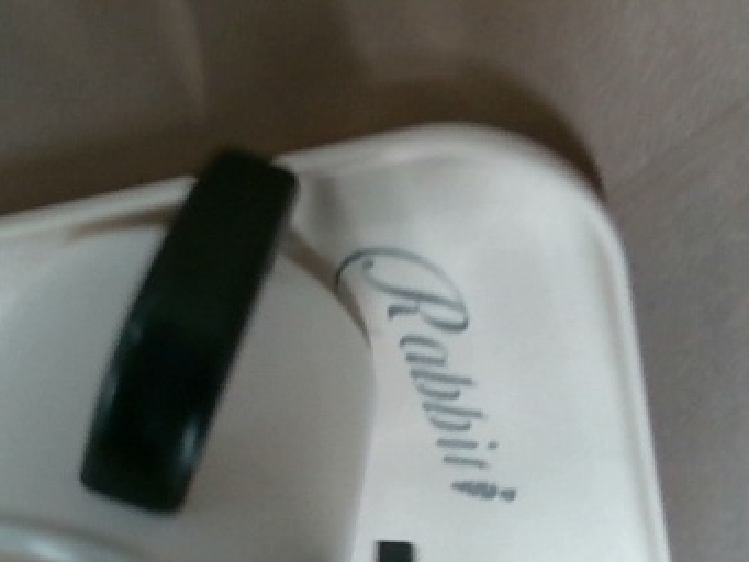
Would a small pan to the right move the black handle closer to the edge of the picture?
yes
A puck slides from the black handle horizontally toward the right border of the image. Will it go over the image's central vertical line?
yes
